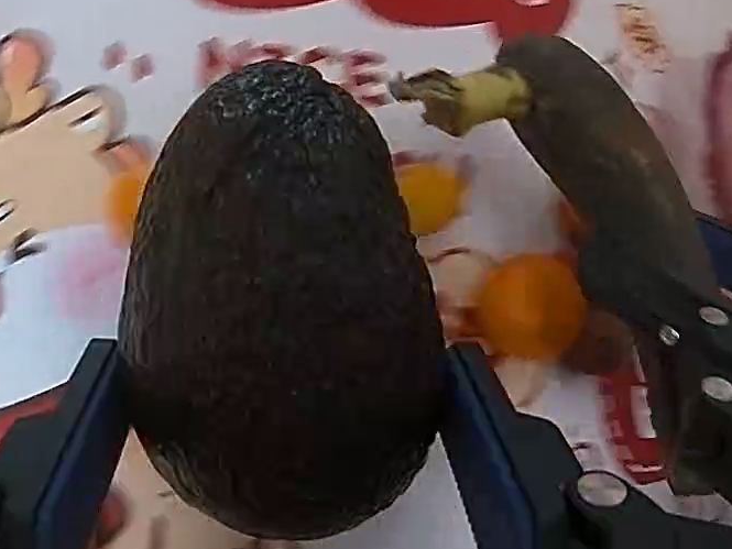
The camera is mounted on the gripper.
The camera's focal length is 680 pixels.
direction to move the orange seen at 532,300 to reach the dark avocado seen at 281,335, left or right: left
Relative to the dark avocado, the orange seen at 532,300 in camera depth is farther.
